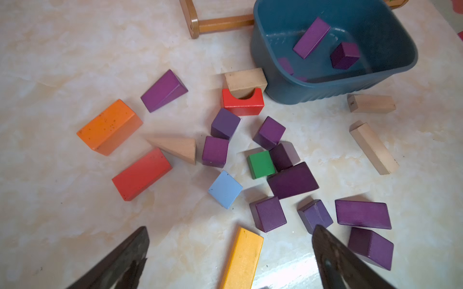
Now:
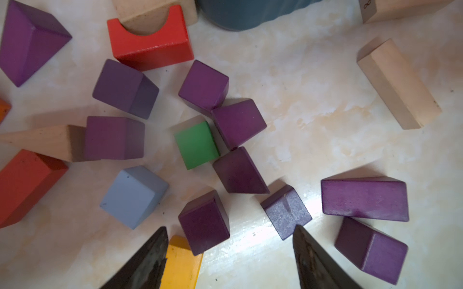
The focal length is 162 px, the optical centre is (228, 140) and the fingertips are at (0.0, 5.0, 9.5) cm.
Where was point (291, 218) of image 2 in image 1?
[320, 220]
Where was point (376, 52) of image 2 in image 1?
[360, 128]
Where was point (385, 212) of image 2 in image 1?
[377, 223]
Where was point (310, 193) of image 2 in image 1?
[329, 207]
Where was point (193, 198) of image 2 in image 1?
[253, 200]
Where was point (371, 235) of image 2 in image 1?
[371, 234]
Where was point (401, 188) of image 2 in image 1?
[384, 207]
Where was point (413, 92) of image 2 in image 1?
[382, 152]
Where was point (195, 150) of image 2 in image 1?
[261, 167]
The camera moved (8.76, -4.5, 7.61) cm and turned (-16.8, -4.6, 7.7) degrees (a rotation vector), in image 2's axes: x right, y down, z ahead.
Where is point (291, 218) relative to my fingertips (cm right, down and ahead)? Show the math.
In image 1: (320, 220)
Lens distortion: small
Corrected for the turn = (320, 220) rotated by (16.8, 4.6, -7.7) degrees = (336, 157)
Parallax in y = 157 - 218 = -61 px
Pixels from centre = 157 - 140 = 17 px
Depth = (focal length * move down - pixels from centre * move ahead) / parallax = (162 * (-4.5) - 17 * 7.61) / (-61) = (-729 - 129.37) / (-61) = -858.37 / (-61) = 14.1 cm
Right of the camera: about 5.5 cm
Down from the camera: about 6.3 cm
Offset = (right, down, depth) - fingertips = (5.5, 6.3, 14.1) - (0.0, 5.0, 9.5) = (5.5, 1.3, 4.6) cm
If I closed now, would that point be between the fingertips? no
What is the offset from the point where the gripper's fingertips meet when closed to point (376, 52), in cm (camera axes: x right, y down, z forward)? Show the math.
In image 1: (360, 128)
Lens distortion: small
Corrected for the turn = (360, 128) rotated by (16.8, 4.6, -7.7) degrees = (390, 52)
Parallax in x = 390 - 376 = 14 px
Pixels from centre = 390 - 228 = 162 px
Depth = (focal length * move right - pixels from centre * move ahead) / parallax = (162 * 8.76 - 162 * 7.61) / 14 = (1419.12 - 1232.82) / 14 = 186.3 / 14 = 13.3 cm
Right of the camera: about 12.2 cm
Down from the camera: about -6.8 cm
Offset = (right, down, depth) - fingertips = (12.2, -6.8, 13.3) - (0.0, 5.0, 9.5) = (12.2, -11.8, 3.8) cm
If I closed now, would that point be between the fingertips? no
